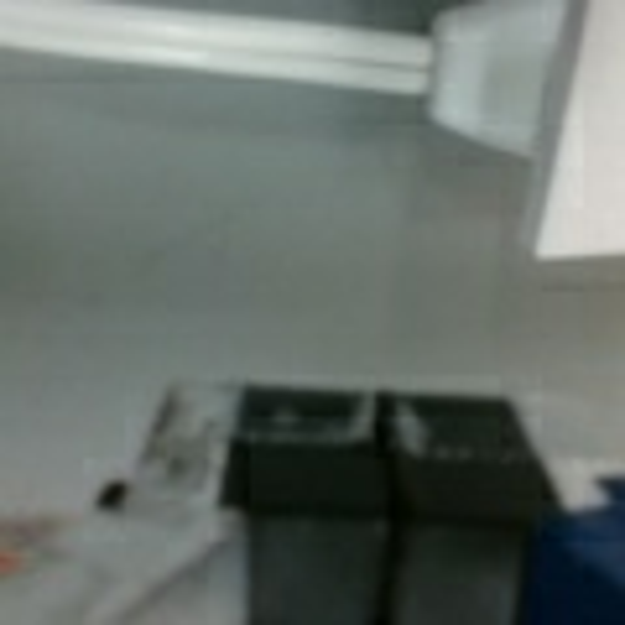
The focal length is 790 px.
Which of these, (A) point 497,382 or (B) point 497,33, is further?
(A) point 497,382

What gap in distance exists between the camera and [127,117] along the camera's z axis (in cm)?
11.2

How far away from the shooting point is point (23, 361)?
133 mm

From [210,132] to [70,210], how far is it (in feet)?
0.082

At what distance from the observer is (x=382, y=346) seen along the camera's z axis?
0.431 feet

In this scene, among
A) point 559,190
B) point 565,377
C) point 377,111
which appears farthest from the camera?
point 565,377

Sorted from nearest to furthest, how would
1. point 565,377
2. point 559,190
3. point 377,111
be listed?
point 559,190
point 377,111
point 565,377

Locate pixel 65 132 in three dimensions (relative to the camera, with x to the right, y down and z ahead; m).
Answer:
(-0.039, -0.029, 0.114)

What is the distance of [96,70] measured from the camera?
110 millimetres

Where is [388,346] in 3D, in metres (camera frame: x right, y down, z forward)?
(0.008, 0.002, 0.131)

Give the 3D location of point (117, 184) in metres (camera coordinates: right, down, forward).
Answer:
(-0.033, -0.023, 0.117)

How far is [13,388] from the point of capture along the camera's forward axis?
135 mm

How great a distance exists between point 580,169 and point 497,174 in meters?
0.029

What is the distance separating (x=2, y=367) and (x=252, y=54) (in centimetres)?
7.0

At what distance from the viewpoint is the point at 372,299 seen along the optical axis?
127 millimetres

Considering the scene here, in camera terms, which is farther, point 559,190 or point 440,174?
point 440,174

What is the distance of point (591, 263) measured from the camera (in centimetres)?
12.5

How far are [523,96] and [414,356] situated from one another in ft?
0.165

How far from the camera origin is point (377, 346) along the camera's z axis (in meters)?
0.131

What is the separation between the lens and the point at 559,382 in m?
0.136

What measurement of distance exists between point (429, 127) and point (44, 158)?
5.6 centimetres

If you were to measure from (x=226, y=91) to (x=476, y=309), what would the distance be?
52 millimetres

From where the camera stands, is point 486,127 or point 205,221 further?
point 205,221
